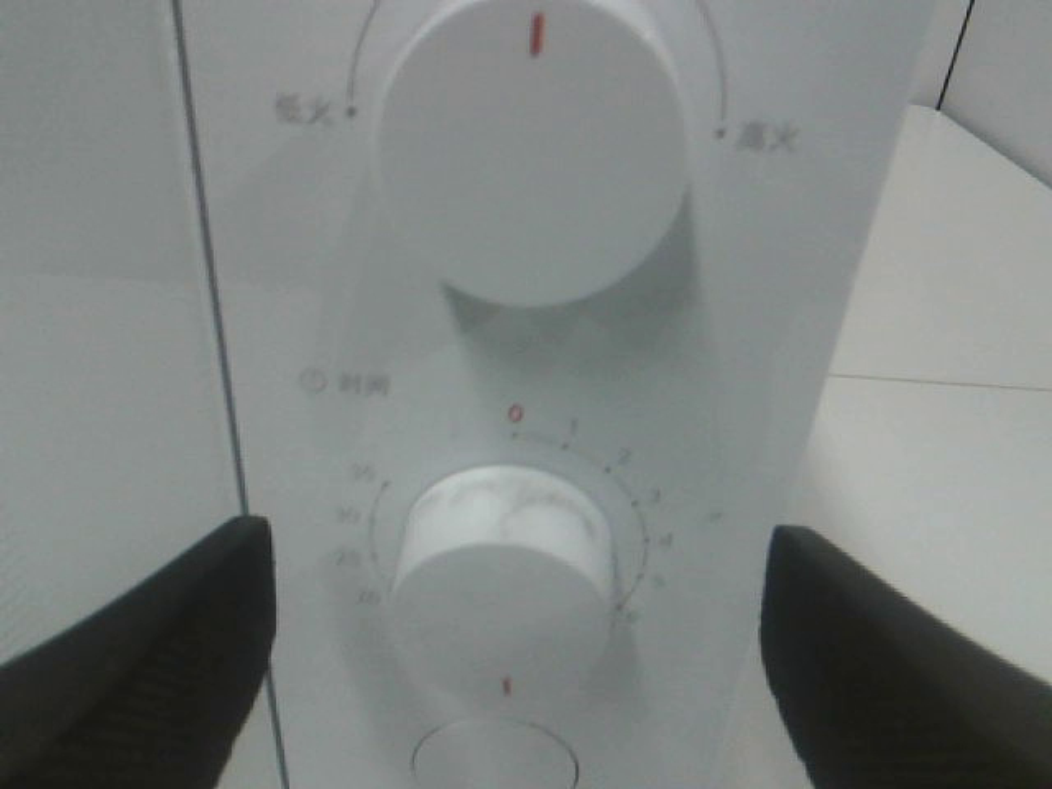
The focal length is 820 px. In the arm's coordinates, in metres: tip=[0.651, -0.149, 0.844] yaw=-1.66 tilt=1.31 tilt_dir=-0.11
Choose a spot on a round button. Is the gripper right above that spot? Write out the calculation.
Round button: pixel (492, 760)
Spot straight below the gripper: (526, 594)
Error right in the image ≈ -0.001 m
Error up in the image ≈ 0.013 m (as if seen from straight overhead; perspective puts the point's pixel below the landing spot)
Image right, in the arm's axes = (cos(yaw), sin(yaw)) = (cos(-1.66), sin(-1.66)) = (-0.089, -0.996)
Image up, in the arm's axes = (-sin(yaw), cos(yaw)) = (0.996, -0.089)
Move = error right × image right + error up × image up = -0.001 × (-0.089, -0.996) + 0.013 × (0.996, -0.089) = (0.013, 0.000) m
Goal = tip + move = (0.651, -0.149) + (0.013, 0.000) = (0.664, -0.149) m
Distance to move = √(0.013² + 0.000²) = 0.013 m
Lined up (within 0.02 m)? 0.013 < 0.02, so yes
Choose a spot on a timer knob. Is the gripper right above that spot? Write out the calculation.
Timer knob: pixel (502, 569)
Spot straight below the gripper: (526, 594)
Error right in the image ≈ -0.004 m
Error up in the image ≈ 0.003 m
Image right, in the arm's axes = (cos(yaw), sin(yaw)) = (cos(-1.66), sin(-1.66)) = (-0.089, -0.996)
Image up, in the arm's axes = (-sin(yaw), cos(yaw)) = (0.996, -0.089)
Move = error right × image right + error up × image up = -0.004 × (-0.089, -0.996) + 0.003 × (0.996, -0.089) = (0.003, 0.004) m
Goal = tip + move = (0.651, -0.149) + (0.003, 0.004) = (0.654, -0.145) m
Distance to move = √(0.003² + 0.004²) = 0.005 m
Lined up (within 0.02 m)? 0.005 < 0.02, so yes
